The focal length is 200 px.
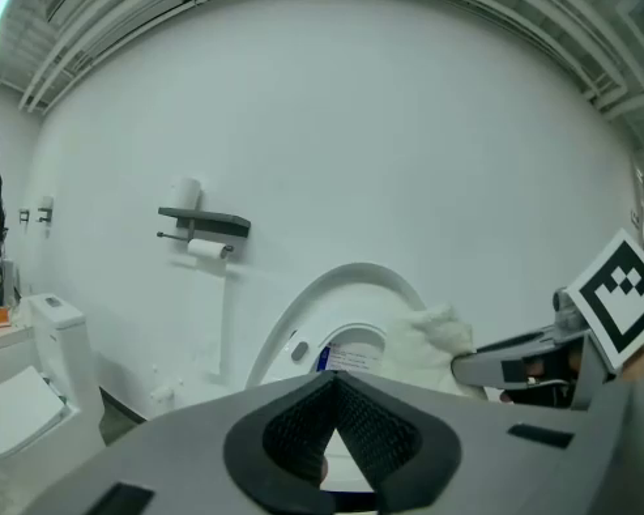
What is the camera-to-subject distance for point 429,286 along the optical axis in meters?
0.52

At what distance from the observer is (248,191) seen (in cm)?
57.7

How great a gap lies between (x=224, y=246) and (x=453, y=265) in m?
0.66

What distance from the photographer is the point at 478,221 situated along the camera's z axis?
20.32 inches

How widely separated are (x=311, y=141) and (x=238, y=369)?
75.6 centimetres

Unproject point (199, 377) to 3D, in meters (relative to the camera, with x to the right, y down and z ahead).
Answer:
(-0.452, 0.421, 0.574)

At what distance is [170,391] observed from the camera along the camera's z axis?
57.3cm

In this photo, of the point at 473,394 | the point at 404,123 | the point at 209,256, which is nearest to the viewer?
the point at 473,394

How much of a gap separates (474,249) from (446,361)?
52.0 centimetres

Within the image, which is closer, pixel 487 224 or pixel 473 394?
pixel 473 394

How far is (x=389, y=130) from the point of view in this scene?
0.55 meters

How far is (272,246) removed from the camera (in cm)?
56.4

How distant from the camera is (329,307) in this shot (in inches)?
14.89

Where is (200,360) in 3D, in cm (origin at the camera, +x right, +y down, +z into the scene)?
(-37.9, 30.7, 50.6)

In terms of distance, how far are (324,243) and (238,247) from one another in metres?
0.26

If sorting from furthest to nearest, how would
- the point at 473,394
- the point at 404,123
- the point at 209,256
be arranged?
the point at 404,123
the point at 209,256
the point at 473,394

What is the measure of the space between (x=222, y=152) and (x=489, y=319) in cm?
104.0

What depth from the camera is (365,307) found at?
0.39 metres

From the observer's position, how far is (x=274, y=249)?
563mm

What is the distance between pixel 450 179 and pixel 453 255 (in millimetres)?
236

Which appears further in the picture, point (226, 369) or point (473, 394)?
point (226, 369)

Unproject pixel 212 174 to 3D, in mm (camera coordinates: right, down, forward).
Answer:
(-361, -279, 592)
